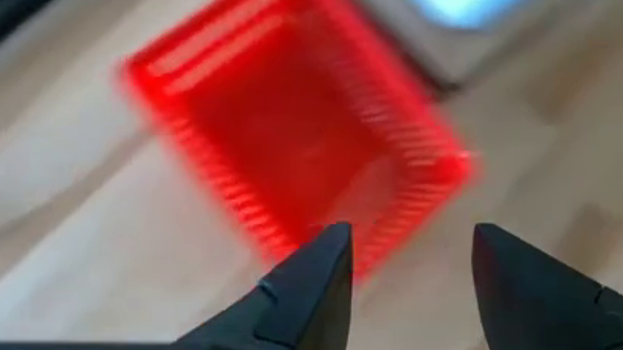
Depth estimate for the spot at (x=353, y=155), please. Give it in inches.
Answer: 11.9 in.
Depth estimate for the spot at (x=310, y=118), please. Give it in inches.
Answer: 11.9 in.
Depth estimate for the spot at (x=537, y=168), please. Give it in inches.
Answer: 12.2 in.
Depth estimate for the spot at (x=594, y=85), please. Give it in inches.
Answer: 12.6 in.
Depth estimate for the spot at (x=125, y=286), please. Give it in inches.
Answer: 11.3 in.
